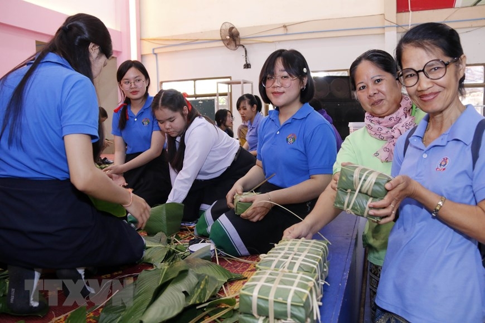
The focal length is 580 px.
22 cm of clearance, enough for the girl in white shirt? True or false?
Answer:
false
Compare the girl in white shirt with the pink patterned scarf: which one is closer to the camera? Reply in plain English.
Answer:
The pink patterned scarf sits closer.
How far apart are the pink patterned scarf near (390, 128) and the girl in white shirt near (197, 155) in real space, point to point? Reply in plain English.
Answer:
~102 cm
